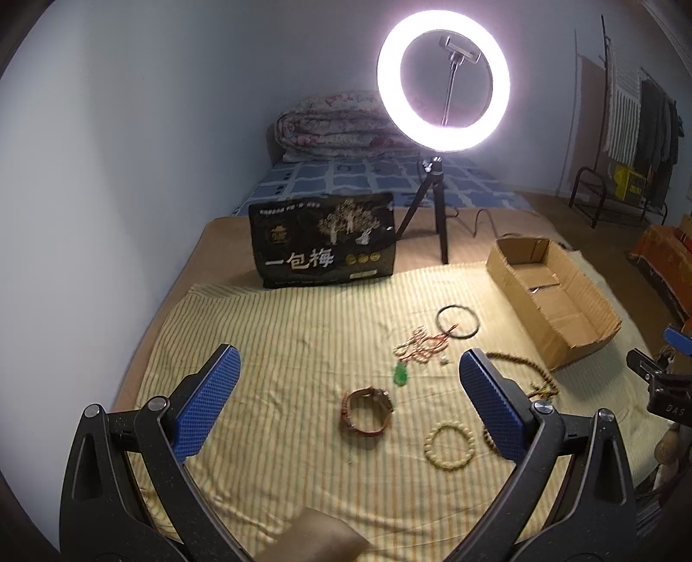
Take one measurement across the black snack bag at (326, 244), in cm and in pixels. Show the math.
Actual size ≈ 14.8 cm
Edge pixels: (321, 196), (331, 284)
Size in the image = √((331 - 321)² + (284 - 196)²) = 89 px
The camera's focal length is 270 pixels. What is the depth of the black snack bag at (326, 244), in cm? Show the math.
Distance from the camera = focal length × actual size / size in the image = 270 × 14.8 / 89 = 44.9 cm
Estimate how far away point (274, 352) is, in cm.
34.6
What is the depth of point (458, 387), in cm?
29.0
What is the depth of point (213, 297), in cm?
42.9
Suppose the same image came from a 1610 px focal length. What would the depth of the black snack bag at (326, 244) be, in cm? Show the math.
Distance from the camera = focal length × actual size / size in the image = 1610 × 14.8 / 89 = 267.7 cm
